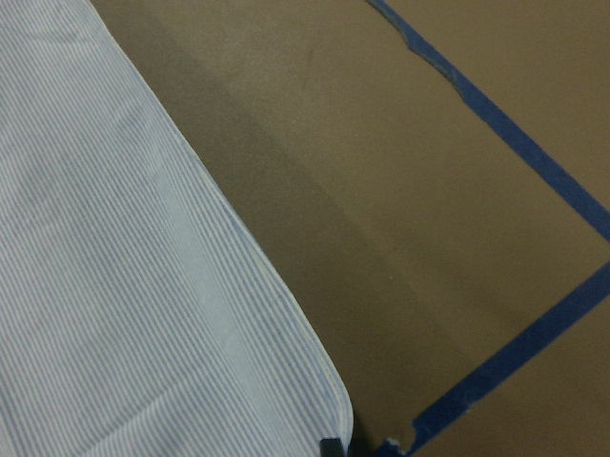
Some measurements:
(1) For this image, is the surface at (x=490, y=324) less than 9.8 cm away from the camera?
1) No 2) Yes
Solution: 1) No
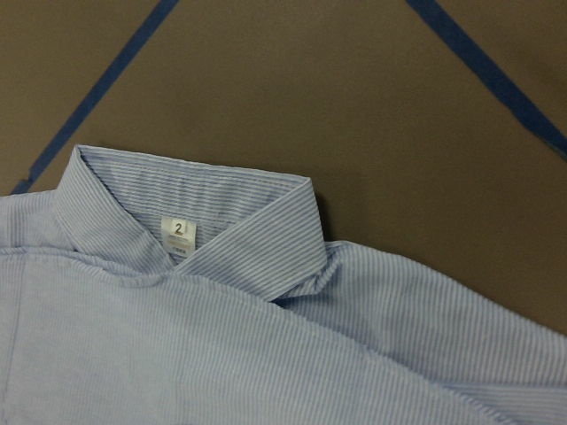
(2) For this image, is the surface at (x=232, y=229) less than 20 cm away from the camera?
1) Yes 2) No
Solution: 2) No
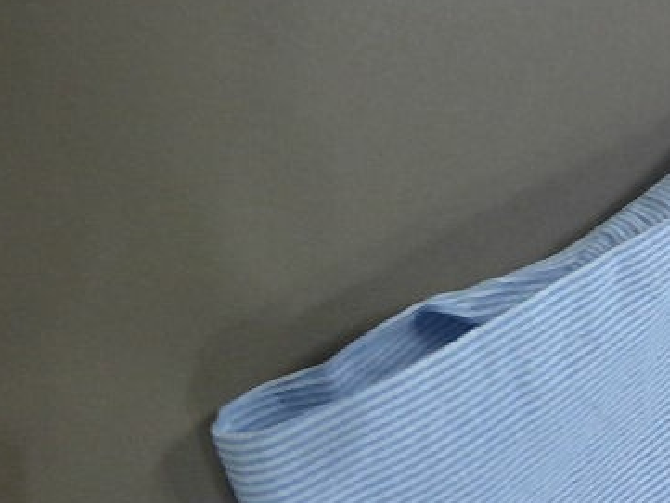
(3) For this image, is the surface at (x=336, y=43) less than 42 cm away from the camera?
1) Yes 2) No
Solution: 1) Yes
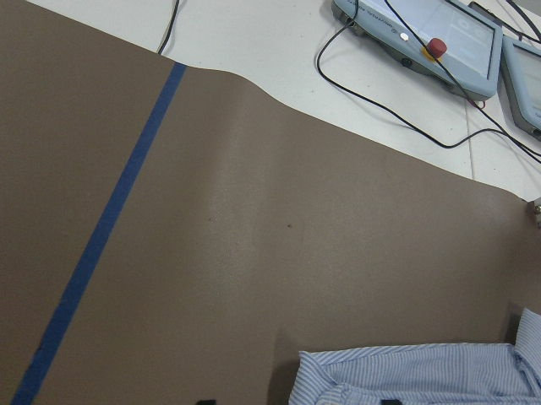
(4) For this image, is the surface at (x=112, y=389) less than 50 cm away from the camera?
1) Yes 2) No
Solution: 1) Yes
